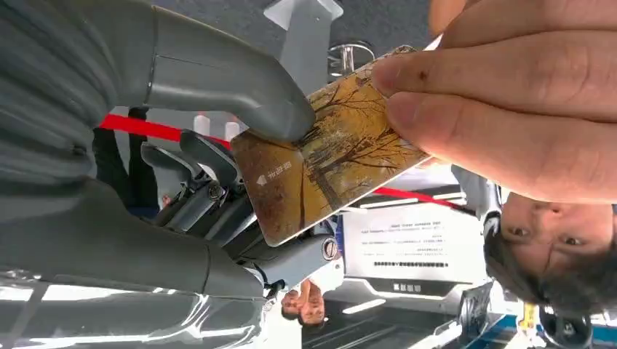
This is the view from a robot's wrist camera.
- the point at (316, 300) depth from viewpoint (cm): 217.6
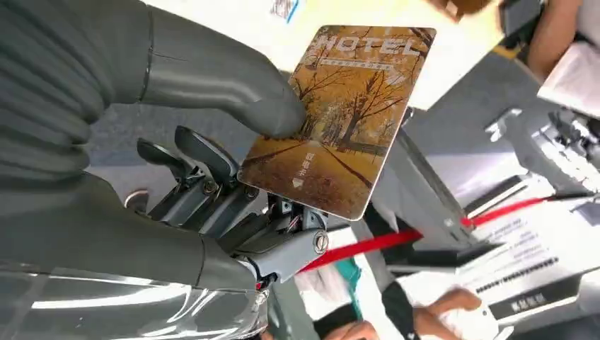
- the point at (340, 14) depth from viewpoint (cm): 32.8
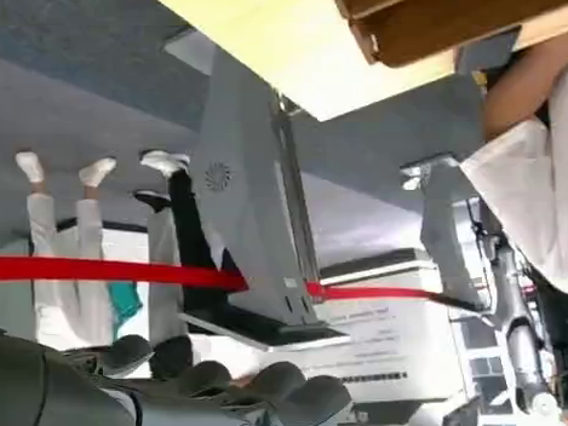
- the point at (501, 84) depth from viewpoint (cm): 96.0
